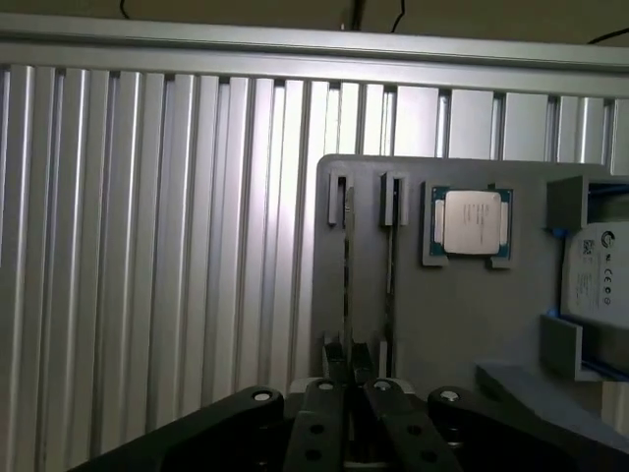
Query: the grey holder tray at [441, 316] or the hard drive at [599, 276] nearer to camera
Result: The hard drive
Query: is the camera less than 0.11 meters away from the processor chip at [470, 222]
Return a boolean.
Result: False
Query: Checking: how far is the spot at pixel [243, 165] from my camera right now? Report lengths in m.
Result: 0.279 meters
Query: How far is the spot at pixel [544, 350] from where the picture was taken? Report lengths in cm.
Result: 26.2 centimeters
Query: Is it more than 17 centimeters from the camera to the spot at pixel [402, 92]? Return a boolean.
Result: True
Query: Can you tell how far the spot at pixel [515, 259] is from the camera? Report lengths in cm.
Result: 25.8 centimeters
